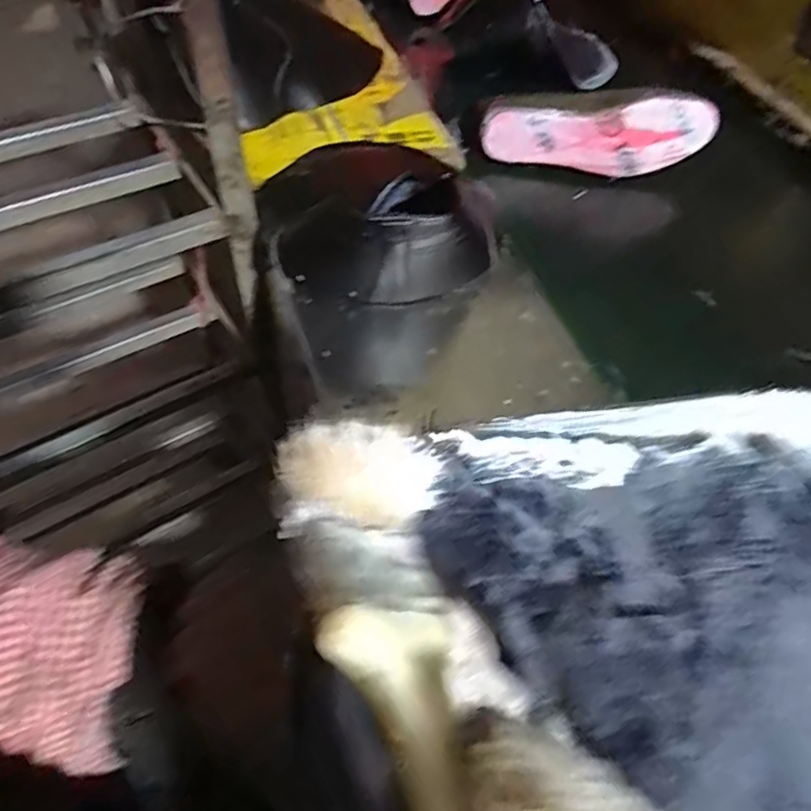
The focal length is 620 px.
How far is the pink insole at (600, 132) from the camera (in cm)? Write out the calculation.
Endpoints: (479, 141), (719, 127)
True span ≈ 26.8 cm
Span in pixels = √((719 − 479)² + (141 − 127)²) = 240 px
Depth = focal length × true span ÷ span in pixels = 620 × 26.8 ÷ 240 = 69.2 cm
